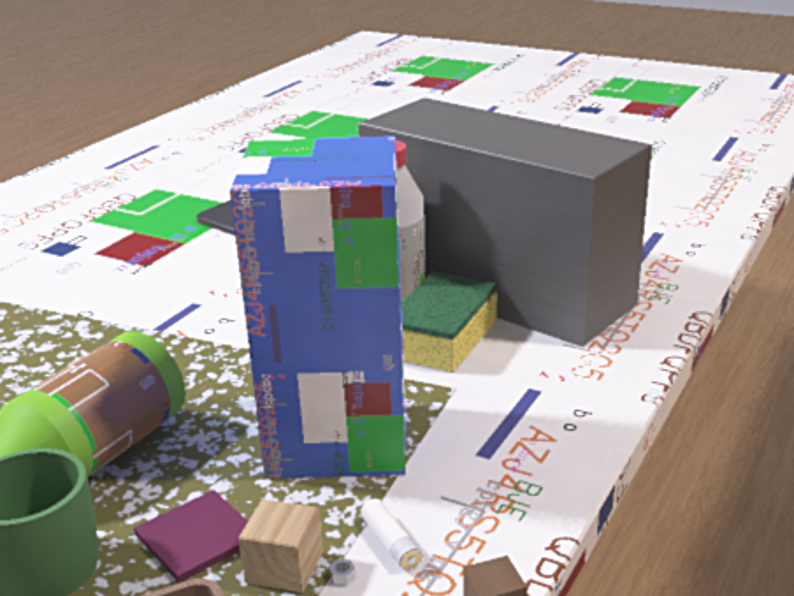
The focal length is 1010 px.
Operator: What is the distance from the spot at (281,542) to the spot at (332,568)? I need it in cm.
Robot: 3.7
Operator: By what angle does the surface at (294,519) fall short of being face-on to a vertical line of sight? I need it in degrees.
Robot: 0
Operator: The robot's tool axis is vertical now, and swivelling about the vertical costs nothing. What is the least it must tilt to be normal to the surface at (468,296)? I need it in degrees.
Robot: 0
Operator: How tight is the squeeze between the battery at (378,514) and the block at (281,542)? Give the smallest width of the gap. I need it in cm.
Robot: 3.0
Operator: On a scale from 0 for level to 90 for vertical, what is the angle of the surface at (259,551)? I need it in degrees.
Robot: 89
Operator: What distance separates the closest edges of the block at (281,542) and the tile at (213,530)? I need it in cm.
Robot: 0.5
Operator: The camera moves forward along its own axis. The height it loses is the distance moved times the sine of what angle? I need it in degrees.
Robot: 27
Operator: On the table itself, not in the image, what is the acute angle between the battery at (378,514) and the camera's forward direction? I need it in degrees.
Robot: 26
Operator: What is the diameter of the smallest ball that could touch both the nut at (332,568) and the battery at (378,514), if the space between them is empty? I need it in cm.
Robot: 2.2
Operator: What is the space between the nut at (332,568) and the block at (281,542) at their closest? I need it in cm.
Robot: 0.9
